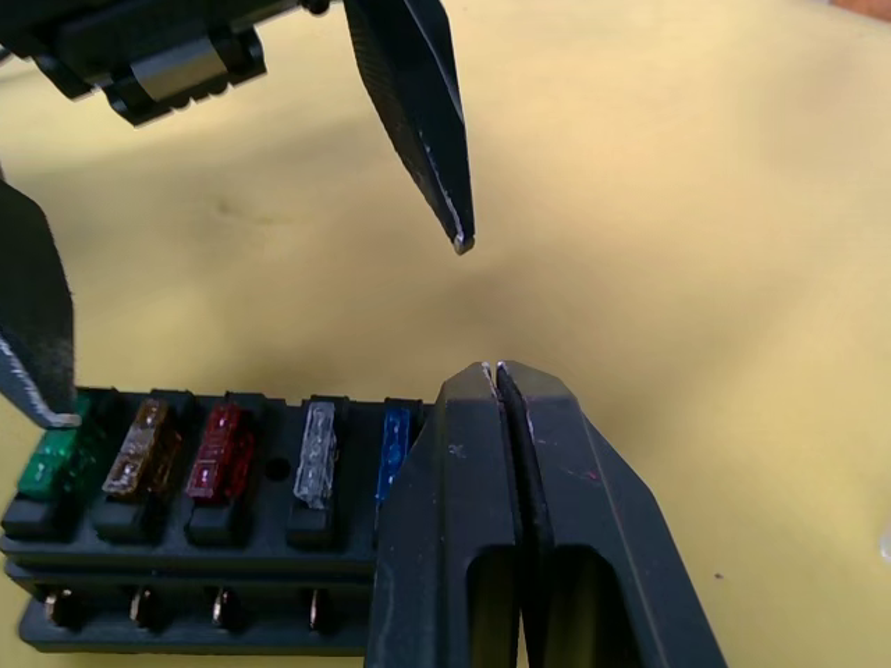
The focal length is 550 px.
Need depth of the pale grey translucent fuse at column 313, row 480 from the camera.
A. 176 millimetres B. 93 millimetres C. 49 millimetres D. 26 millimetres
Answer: B
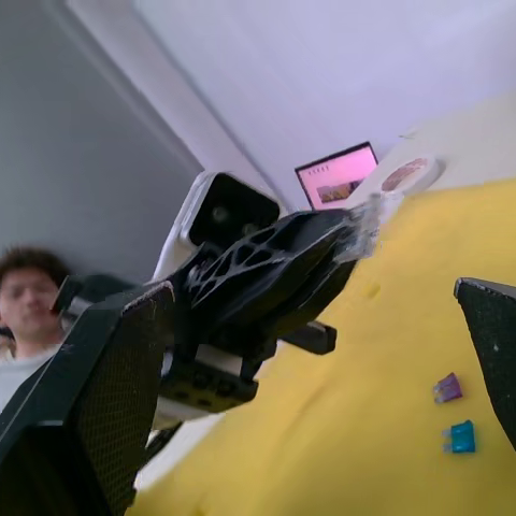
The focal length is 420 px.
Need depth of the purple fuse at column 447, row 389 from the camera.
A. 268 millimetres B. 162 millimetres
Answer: A
